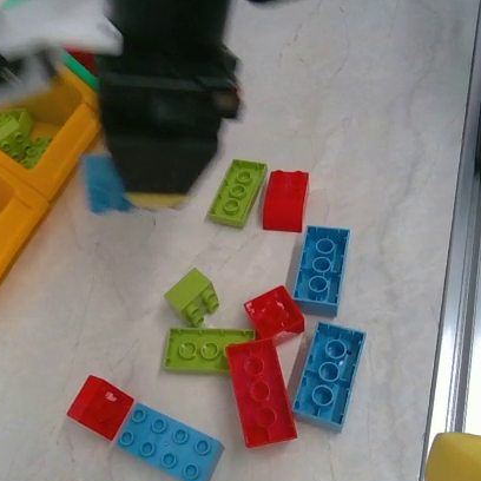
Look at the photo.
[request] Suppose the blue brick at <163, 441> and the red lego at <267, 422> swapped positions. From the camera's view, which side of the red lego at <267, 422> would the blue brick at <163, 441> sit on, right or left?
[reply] Right.
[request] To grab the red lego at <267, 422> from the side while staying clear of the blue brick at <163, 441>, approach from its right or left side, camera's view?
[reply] Right.
